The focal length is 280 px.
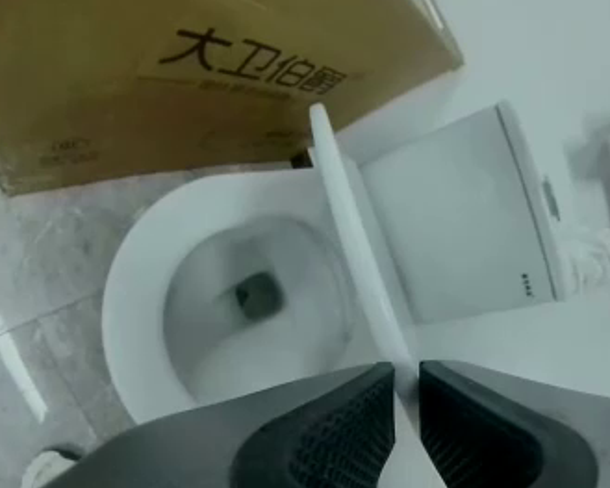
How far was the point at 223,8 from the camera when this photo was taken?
27.6 centimetres

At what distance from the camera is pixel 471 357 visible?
756 millimetres

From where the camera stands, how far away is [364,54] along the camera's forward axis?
0.445 m

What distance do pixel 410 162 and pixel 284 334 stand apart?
0.404 m

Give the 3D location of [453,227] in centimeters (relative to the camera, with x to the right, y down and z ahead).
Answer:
(24.8, -2.7, 42.7)

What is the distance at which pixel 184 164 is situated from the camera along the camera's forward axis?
2.286 feet

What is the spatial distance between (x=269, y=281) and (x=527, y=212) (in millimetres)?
493

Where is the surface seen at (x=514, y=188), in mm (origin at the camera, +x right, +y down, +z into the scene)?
(316, -86, 344)

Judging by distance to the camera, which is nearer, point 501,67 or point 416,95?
point 501,67

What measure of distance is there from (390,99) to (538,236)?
1.771 feet

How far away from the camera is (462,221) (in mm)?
414

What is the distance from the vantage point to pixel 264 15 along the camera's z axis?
304 millimetres

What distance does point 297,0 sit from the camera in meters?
0.288

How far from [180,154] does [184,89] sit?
0.803 feet

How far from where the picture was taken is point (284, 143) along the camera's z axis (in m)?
0.802

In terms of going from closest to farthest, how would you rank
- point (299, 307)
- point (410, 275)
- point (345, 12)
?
1. point (345, 12)
2. point (410, 275)
3. point (299, 307)

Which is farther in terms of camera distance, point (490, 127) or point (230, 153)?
point (230, 153)

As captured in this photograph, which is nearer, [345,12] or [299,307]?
[345,12]

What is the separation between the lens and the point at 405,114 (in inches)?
27.29

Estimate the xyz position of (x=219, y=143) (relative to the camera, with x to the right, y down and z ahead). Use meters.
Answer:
(-0.205, -0.227, 0.655)

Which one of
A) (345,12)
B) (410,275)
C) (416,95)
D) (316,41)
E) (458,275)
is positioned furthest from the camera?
(416,95)

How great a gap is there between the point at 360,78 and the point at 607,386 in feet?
3.654

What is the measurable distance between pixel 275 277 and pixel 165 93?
1.220ft
